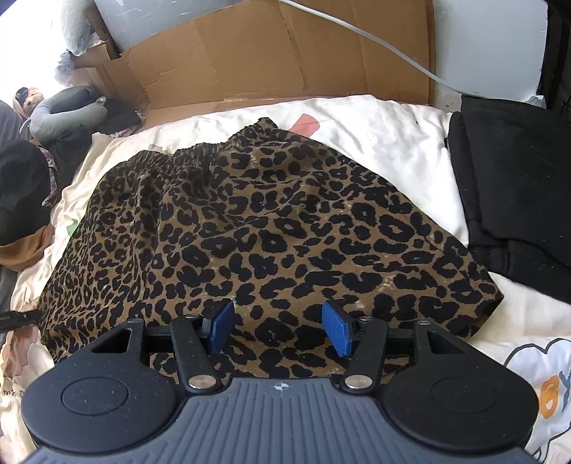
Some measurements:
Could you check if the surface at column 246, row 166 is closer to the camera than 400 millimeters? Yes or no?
Yes
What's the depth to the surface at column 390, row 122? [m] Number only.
0.328
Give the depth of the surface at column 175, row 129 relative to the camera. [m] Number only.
0.473
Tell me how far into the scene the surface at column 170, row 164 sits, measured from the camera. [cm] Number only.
36.9
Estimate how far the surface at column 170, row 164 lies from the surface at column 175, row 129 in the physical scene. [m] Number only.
0.158
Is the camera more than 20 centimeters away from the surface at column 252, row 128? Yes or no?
Yes
